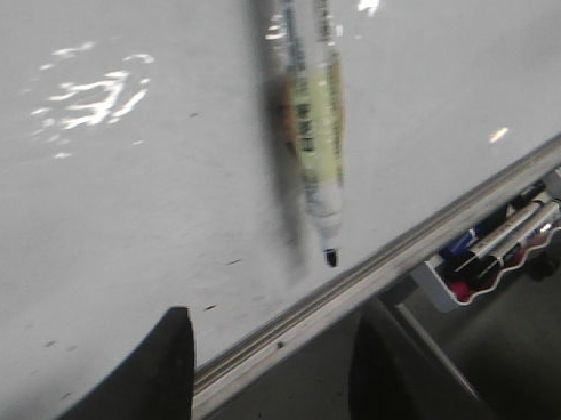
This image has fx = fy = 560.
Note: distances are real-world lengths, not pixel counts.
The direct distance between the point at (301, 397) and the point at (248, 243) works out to 946 mm.
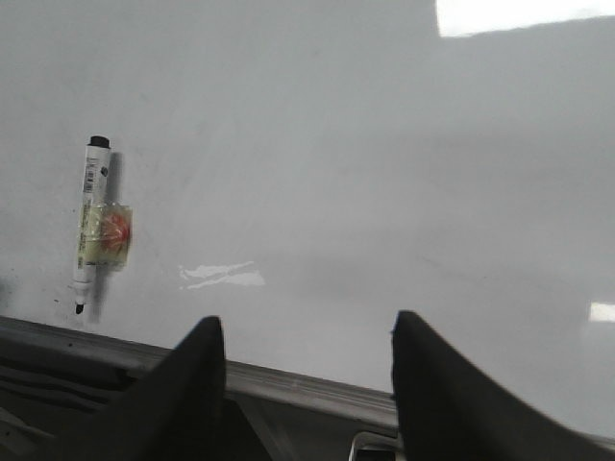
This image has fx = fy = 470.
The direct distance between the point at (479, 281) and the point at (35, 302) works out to 372 mm.
